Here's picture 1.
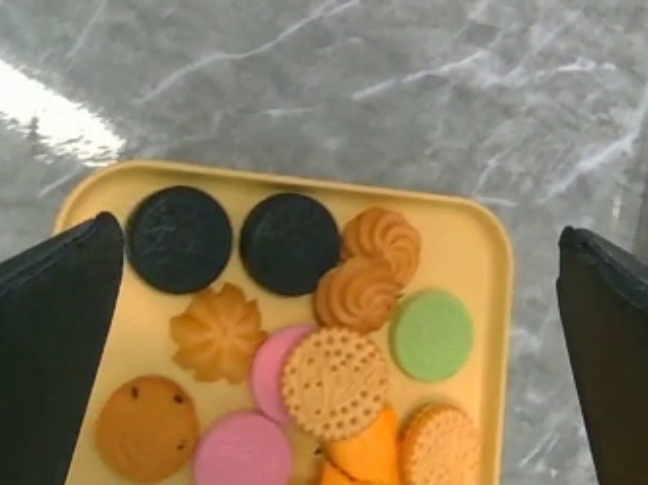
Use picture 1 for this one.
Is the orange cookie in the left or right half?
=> Left
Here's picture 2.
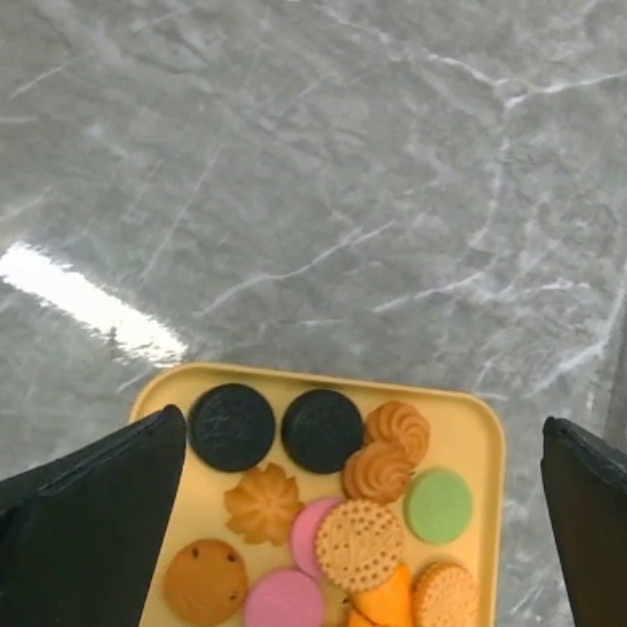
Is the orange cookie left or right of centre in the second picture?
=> Left
